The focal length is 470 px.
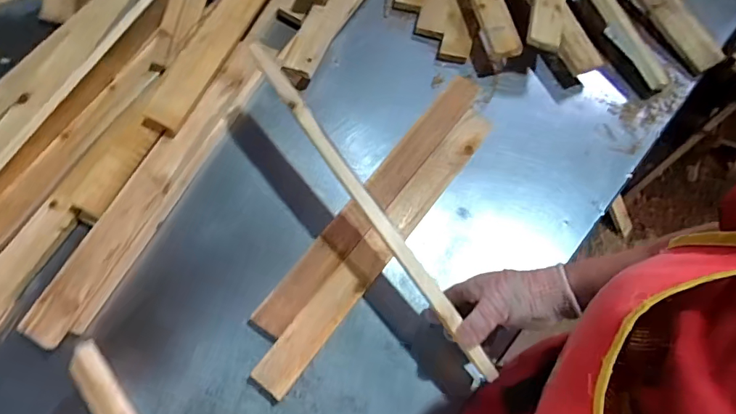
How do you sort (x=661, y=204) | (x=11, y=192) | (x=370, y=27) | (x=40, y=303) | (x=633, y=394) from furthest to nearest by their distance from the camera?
(x=661, y=204) > (x=370, y=27) > (x=11, y=192) > (x=40, y=303) > (x=633, y=394)

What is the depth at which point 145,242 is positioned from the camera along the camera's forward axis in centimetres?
64.2

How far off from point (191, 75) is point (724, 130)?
4.382 feet

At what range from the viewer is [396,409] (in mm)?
588

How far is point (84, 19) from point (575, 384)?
87.0 centimetres

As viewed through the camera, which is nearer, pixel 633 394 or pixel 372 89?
pixel 633 394

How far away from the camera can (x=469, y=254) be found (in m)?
0.678

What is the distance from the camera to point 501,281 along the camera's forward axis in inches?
20.80

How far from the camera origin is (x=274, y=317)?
608 millimetres

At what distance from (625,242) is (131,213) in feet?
4.917

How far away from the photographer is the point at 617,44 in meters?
0.855

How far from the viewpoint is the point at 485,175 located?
0.729m

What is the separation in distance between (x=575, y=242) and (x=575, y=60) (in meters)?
0.322

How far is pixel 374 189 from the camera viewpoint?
69.1 cm

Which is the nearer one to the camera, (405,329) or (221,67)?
(405,329)

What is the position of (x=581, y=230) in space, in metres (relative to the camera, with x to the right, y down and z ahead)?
(0.323, 0.036, 0.707)

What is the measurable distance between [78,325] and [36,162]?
25.9cm

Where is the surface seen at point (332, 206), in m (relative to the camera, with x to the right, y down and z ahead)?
(-0.054, -0.001, 0.702)

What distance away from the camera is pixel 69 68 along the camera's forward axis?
719mm

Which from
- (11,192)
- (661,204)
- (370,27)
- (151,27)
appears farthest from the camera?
(661,204)

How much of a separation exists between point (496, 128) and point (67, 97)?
675mm

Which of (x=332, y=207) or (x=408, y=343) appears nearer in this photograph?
(x=408, y=343)

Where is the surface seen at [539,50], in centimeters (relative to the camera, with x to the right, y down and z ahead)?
(29.1, -26.5, 79.0)
